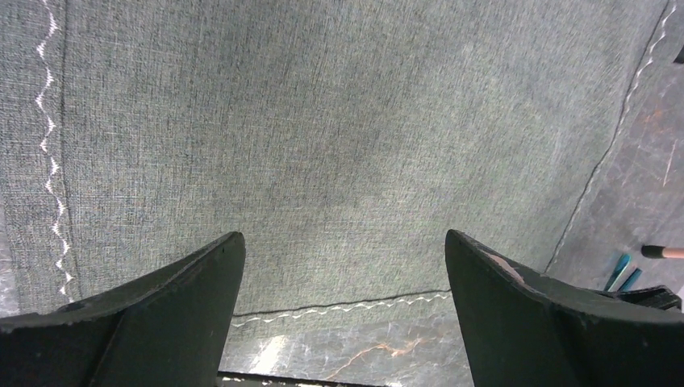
Estimate the distance from the camera to the spot at pixel (491, 71). [millimeters] 261 mm
Tell me how much more distant the spot at pixel (302, 283) is than the spot at pixel (67, 106). [millimeters] 103 mm
Depth to the spot at pixel (495, 290), please. [millimeters] 97 mm
I'd like the distance from the camera to the spot at pixel (338, 114). [millimeters] 224 mm
Do you think the spot at pixel (537, 103) or the spot at pixel (252, 164) is closer to the camera? the spot at pixel (252, 164)
Measure the spot at pixel (67, 106) to the spot at pixel (537, 103), straight line. [millimeters] 326 mm
